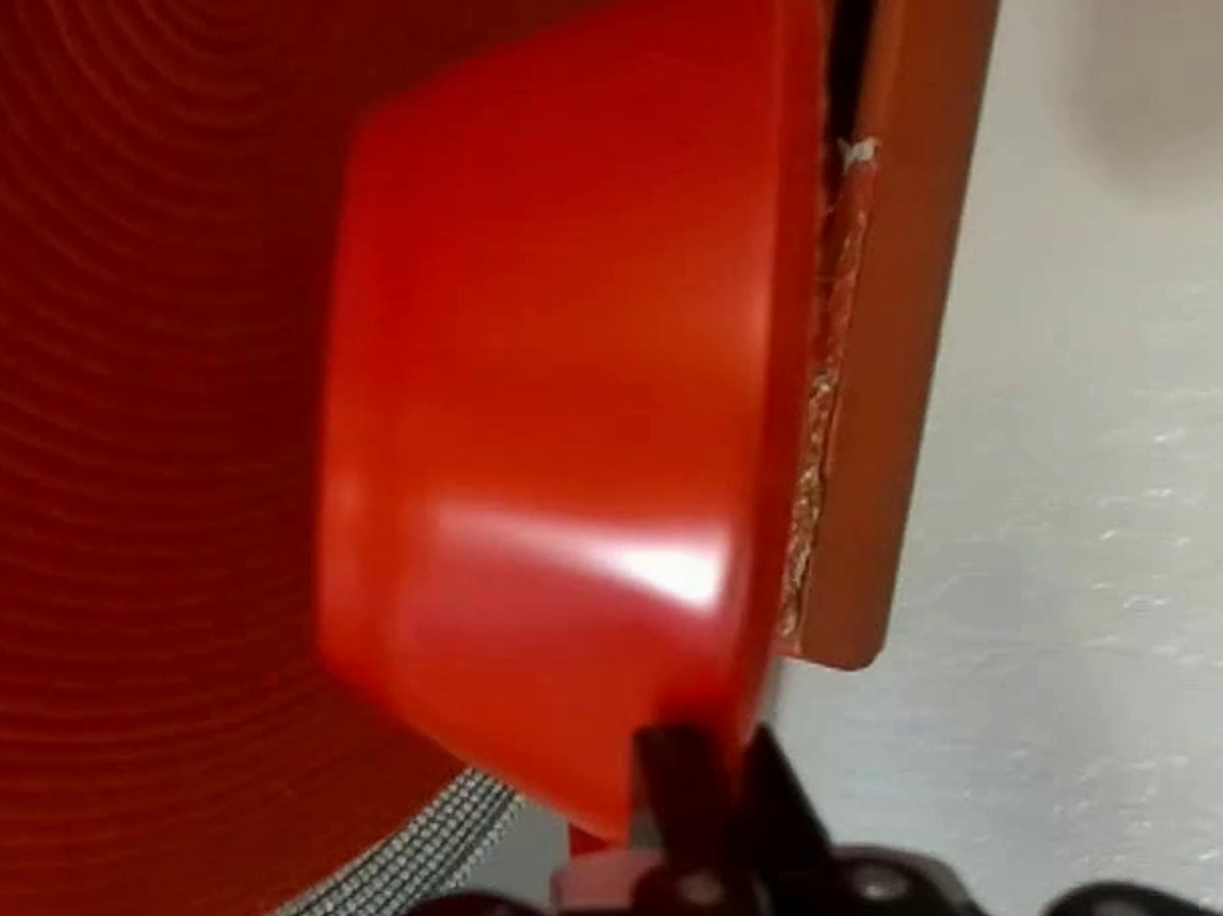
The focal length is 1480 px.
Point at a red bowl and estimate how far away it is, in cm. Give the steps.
Location: (578, 202)
Opposite edges: (536, 795), (592, 14)
Size in pixels = √((592 − 536)² + (795 − 14)²) = 783 px
Real size ≈ 9.2 cm
Distance from the camera = focal length × real size / size in pixels = 1480 × 9.2 / 783 = 17.4 cm
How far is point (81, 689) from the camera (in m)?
0.26
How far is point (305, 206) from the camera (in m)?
0.27
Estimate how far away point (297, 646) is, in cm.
29.9
